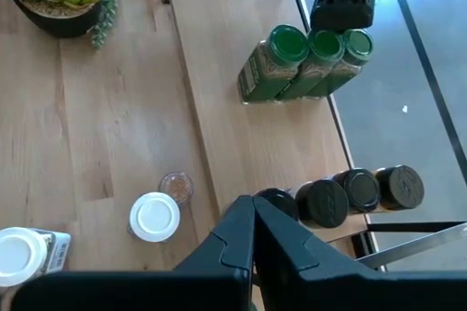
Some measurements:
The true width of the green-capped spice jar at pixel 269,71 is 5.1 centimetres.
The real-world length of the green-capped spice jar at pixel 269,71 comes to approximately 10.9 centimetres.
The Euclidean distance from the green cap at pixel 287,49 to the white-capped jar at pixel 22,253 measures 29.9 centimetres.
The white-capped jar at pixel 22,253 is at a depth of 23.5 centimetres.
